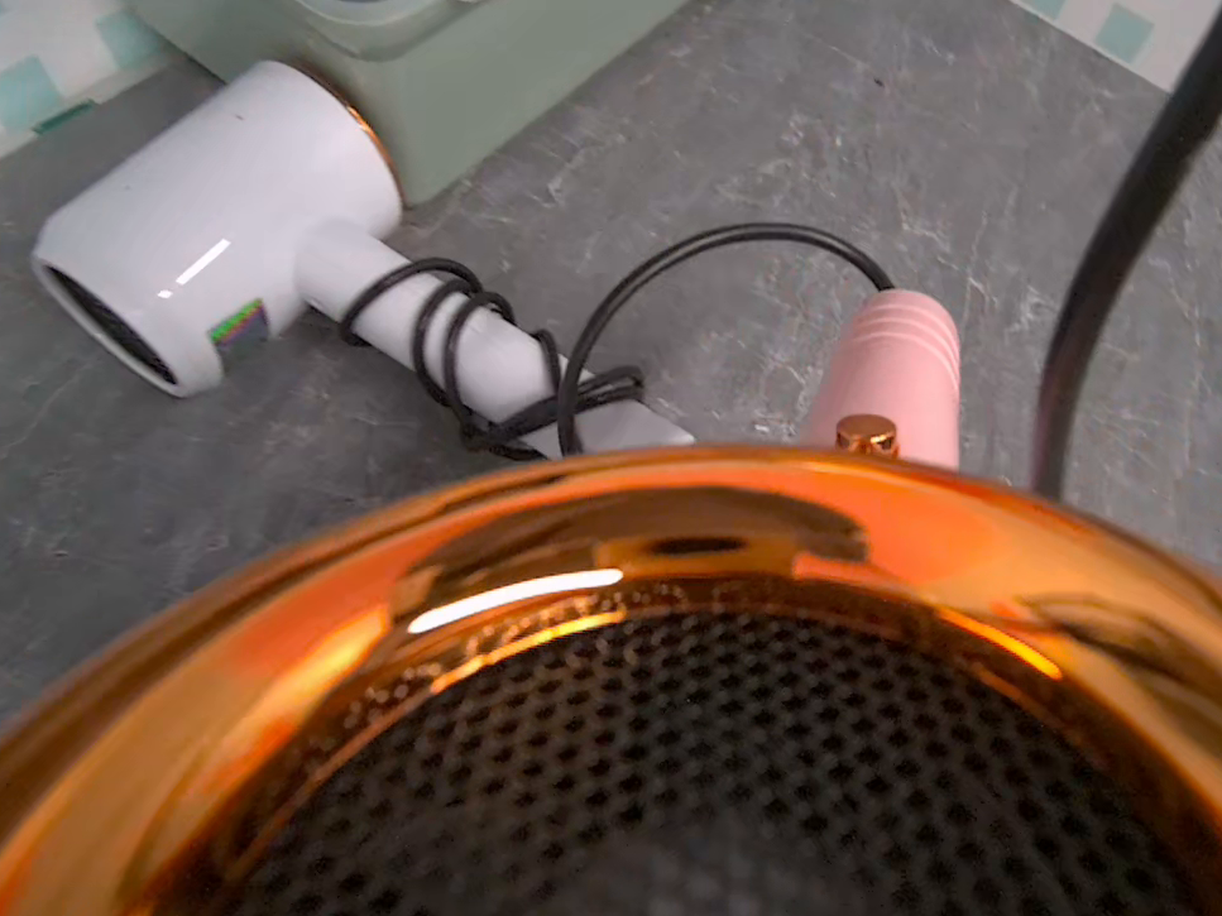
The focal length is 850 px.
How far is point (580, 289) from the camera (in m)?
0.391
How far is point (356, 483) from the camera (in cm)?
33.1
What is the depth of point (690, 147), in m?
0.445
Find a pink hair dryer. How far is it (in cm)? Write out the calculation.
Location: (890, 350)
Edge pixels: (829, 363), (959, 384)
Apparent span = √((959 - 829)² + (384 - 363)²) = 132 px
True span ≈ 2.8 cm
Distance from the camera = focal length × true span / apparent span = 850 × 2.8 / 132 = 18.0 cm
